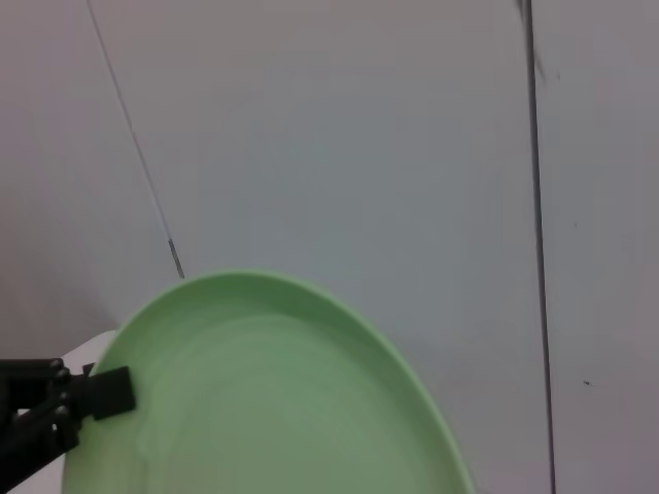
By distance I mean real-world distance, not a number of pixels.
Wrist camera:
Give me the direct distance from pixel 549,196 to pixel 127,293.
51 centimeters.
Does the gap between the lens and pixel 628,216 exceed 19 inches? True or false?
False.
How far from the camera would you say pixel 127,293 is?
69 centimeters.
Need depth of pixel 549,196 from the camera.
32 centimeters.
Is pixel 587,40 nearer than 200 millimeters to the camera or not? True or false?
False.
